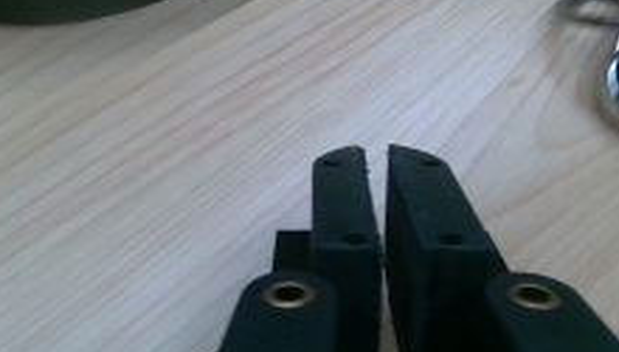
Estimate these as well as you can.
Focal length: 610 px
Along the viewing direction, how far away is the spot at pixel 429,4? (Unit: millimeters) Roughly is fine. Roughly 155 millimeters.
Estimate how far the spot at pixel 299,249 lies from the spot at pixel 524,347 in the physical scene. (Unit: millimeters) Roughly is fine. Close to 37 millimeters.
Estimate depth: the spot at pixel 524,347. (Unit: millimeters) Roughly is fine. 62 millimeters from the camera.
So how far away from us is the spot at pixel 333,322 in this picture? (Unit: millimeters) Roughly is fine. About 66 millimeters from the camera.
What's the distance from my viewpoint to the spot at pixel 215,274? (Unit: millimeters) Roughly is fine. The depth is 123 millimeters.
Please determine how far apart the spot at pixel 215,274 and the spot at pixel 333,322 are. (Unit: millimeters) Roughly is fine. approx 61 millimeters
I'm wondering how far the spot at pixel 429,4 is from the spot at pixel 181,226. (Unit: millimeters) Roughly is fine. They're about 83 millimeters apart.
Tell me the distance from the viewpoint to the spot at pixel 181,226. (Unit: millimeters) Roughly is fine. Depth: 129 millimeters.
